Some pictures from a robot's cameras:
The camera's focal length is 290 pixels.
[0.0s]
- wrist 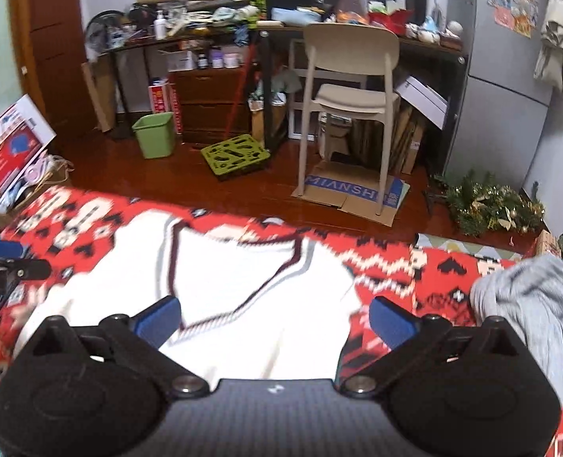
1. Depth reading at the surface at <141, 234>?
355 mm.
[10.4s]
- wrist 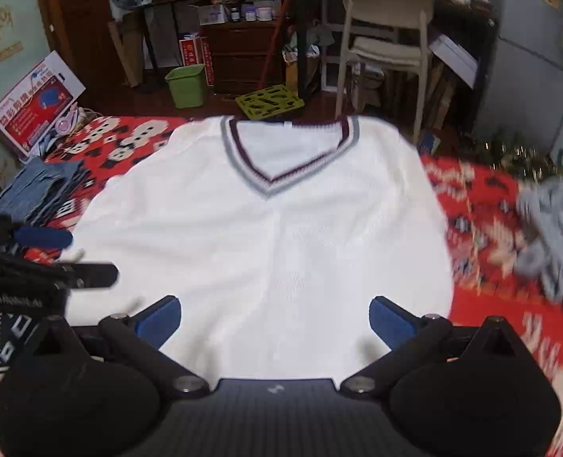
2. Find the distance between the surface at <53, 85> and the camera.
1065 mm.
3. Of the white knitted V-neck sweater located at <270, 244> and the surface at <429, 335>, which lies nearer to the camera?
The surface at <429, 335>.
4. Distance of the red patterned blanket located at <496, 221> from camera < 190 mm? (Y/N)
N.
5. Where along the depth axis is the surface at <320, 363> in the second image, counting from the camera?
189 mm.
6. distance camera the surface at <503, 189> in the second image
321 mm.
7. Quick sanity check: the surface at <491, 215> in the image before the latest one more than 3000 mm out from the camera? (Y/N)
N.
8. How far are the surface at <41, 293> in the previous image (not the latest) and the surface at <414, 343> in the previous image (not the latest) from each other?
410 mm.
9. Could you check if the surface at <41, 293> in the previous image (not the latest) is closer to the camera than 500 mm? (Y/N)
Y.
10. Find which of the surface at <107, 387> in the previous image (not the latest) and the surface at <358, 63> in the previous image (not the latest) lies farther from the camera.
The surface at <358, 63> in the previous image (not the latest).
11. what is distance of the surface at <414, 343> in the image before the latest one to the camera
71 mm.
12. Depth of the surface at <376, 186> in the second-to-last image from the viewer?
1330 mm.
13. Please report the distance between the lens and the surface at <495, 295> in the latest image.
221 mm.
